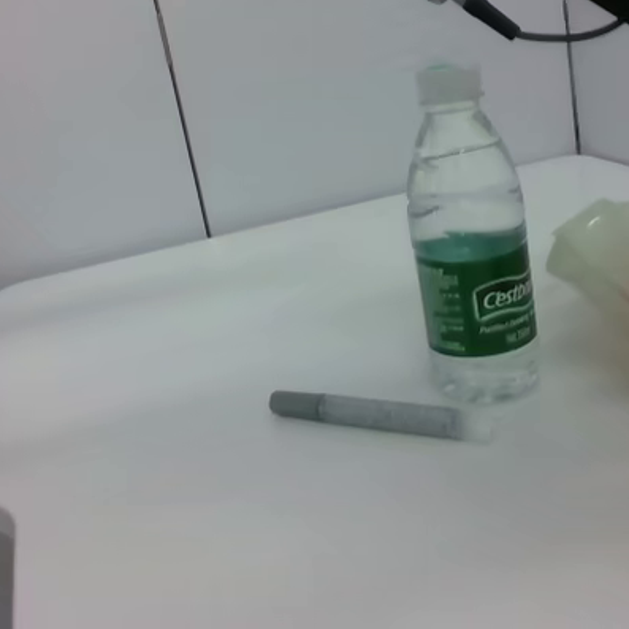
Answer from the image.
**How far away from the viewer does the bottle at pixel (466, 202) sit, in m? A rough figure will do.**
Roughly 0.47 m from the viewpoint.

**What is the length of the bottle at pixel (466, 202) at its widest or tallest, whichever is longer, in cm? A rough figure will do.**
17 cm end to end.

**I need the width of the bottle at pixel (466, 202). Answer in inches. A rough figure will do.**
Around 2 in across.

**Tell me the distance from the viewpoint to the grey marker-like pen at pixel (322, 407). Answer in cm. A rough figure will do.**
Roughly 51 cm from the viewpoint.

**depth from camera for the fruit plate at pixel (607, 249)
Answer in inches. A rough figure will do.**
Approximately 23 in.

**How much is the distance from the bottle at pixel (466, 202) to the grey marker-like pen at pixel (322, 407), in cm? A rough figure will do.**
13 cm or so.

